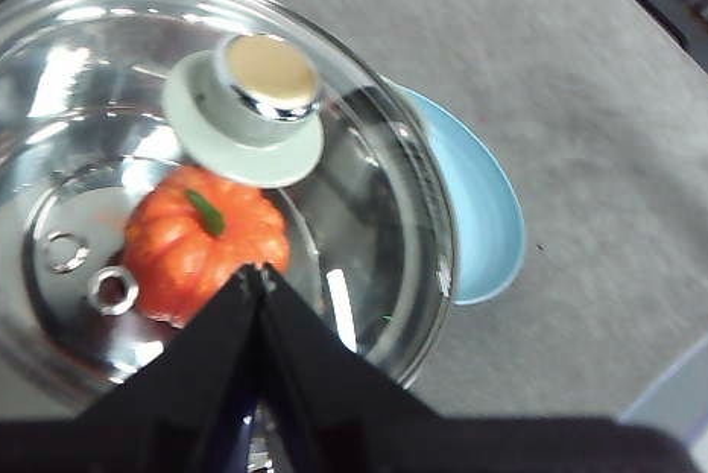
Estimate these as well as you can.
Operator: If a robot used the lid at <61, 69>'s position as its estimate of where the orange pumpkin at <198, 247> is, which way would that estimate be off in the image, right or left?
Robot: left
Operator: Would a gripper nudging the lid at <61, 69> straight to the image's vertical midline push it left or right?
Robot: right
